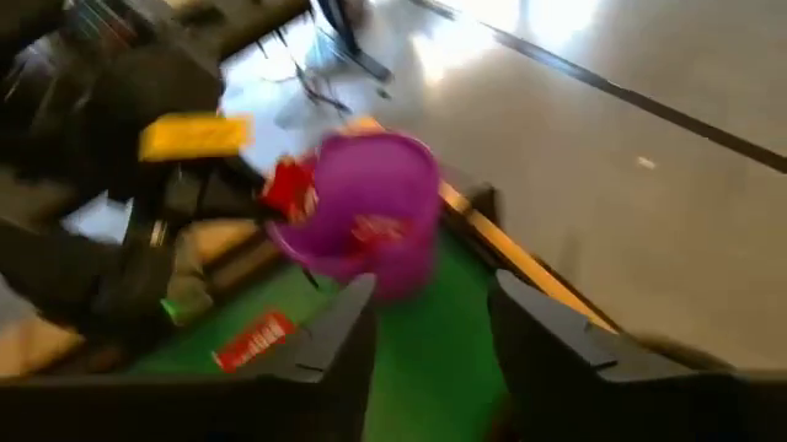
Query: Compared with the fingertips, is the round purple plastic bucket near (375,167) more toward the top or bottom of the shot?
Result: top
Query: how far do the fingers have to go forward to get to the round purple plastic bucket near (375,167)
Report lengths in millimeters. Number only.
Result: 340
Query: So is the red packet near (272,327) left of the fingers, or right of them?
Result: left
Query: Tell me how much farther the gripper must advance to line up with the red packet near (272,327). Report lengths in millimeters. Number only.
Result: 283
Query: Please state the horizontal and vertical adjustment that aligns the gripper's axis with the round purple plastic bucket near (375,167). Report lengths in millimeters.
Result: 39 to the left, 44 down
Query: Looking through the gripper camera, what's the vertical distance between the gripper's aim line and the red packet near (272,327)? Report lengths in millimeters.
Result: 215 down
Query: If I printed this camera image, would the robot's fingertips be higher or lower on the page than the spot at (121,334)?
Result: higher
